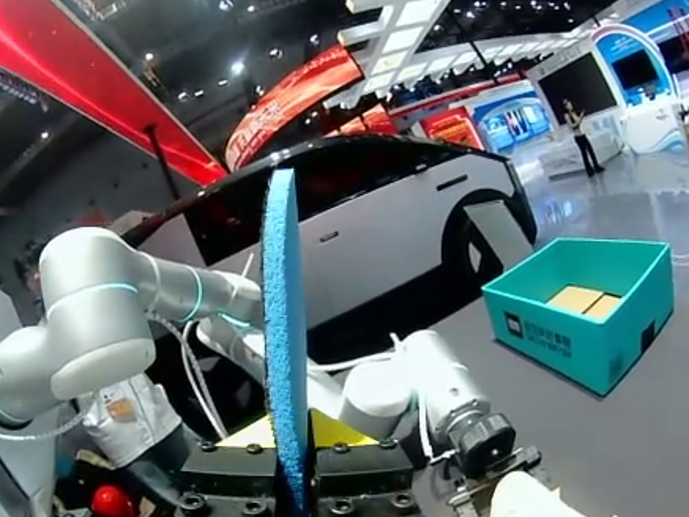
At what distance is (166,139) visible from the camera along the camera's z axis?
5.880 meters

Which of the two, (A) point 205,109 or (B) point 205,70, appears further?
(A) point 205,109

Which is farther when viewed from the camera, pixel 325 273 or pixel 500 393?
pixel 325 273

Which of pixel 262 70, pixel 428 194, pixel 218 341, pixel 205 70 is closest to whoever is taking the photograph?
pixel 218 341

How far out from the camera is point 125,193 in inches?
212.15

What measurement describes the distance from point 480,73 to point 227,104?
21.342 feet

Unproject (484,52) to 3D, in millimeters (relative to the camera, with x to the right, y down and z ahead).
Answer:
(3995, -5597, 7276)

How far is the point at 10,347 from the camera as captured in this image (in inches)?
9.71

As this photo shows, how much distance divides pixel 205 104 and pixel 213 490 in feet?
25.079

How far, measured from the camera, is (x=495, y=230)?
89.7 centimetres

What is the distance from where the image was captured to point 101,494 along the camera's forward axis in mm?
1058

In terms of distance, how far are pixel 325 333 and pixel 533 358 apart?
7.113 feet

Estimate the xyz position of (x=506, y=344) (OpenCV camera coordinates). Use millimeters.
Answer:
(388, 189, 703)

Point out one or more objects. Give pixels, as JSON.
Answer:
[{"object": "blue insole", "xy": [284, 385]}]

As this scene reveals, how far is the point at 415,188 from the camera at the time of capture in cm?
269.5

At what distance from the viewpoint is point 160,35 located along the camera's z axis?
4.058 metres

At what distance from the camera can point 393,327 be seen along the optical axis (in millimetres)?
2753

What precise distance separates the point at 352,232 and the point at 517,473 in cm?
240.3
